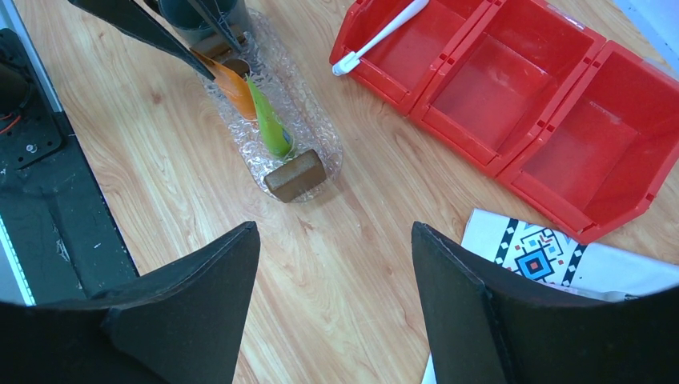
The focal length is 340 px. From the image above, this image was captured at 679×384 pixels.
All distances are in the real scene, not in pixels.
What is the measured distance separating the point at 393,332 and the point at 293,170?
0.708ft

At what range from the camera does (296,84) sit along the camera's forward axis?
448 millimetres

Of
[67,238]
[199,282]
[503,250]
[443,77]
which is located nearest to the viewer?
[199,282]

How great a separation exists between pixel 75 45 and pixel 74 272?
0.31 m

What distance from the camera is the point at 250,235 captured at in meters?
0.13

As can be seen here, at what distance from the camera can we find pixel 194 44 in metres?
0.38

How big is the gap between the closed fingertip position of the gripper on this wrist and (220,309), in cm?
5.8

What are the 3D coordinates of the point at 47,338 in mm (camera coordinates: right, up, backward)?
(-39, -20, -46)

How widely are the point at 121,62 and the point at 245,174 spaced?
23.9 cm

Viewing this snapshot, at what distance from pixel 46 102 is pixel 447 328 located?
0.57 meters

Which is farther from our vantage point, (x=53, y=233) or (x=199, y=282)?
(x=53, y=233)

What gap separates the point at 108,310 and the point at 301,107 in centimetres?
40.8

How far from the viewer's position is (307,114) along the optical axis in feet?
1.44

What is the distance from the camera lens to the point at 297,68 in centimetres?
45.2

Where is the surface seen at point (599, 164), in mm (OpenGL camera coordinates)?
(320, 31, -413)

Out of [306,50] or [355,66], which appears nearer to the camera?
[355,66]

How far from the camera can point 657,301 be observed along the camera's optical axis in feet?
0.12

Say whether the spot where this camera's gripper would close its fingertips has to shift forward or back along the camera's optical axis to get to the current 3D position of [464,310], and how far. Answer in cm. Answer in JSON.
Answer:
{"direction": "back", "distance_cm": 6.4}

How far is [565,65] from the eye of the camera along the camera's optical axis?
1.329 feet

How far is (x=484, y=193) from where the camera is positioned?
41.4 cm

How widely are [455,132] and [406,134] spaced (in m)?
0.06

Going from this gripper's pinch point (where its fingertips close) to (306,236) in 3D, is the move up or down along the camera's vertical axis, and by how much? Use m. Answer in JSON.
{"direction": "down", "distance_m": 0.037}

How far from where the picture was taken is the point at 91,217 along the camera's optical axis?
42.4 cm

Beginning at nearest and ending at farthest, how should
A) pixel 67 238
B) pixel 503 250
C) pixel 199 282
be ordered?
pixel 199 282 < pixel 503 250 < pixel 67 238

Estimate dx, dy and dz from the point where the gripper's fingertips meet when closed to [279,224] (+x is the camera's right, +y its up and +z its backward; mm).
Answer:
(-62, -23, -267)

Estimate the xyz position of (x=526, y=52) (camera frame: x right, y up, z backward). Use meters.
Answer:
(0.241, 0.174, -0.431)

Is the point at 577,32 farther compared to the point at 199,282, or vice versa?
the point at 577,32
